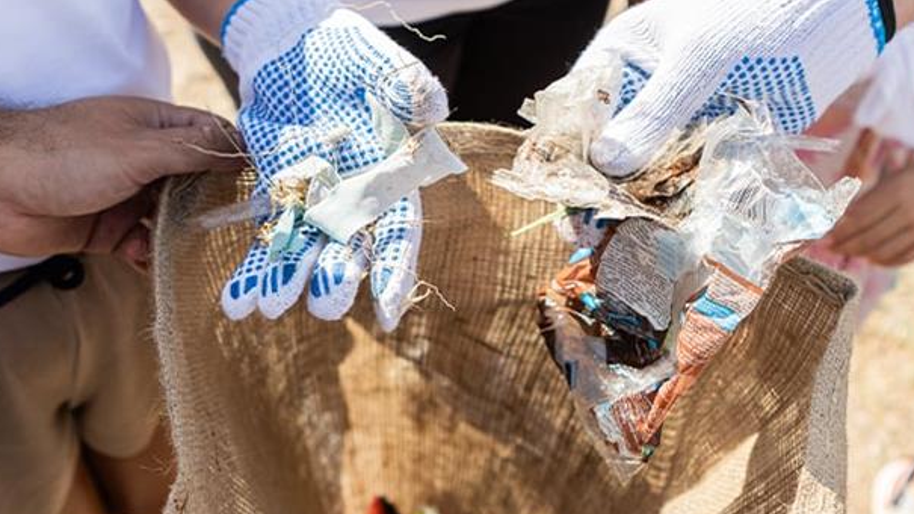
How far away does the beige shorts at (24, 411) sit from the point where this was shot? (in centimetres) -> 119
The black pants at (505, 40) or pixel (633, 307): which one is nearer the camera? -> pixel (633, 307)
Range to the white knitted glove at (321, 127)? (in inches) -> 41
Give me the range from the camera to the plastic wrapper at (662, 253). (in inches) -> 39
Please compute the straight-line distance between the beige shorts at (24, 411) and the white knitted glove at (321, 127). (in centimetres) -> 31
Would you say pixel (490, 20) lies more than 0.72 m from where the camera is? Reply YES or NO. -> YES
